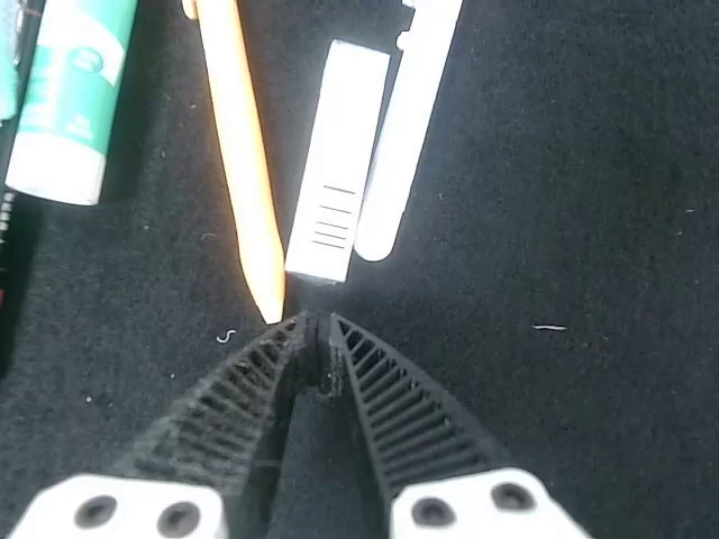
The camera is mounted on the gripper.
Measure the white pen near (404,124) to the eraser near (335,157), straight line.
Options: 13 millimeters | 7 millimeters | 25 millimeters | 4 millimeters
25 millimeters
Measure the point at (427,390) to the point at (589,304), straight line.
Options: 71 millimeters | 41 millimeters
71 millimeters
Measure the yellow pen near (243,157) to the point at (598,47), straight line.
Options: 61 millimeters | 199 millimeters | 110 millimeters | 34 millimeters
110 millimeters
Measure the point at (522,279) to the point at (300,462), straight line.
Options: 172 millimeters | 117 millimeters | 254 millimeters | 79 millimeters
79 millimeters
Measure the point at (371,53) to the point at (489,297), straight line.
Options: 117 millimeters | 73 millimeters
73 millimeters
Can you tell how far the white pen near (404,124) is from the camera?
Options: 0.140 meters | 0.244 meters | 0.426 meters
0.140 meters
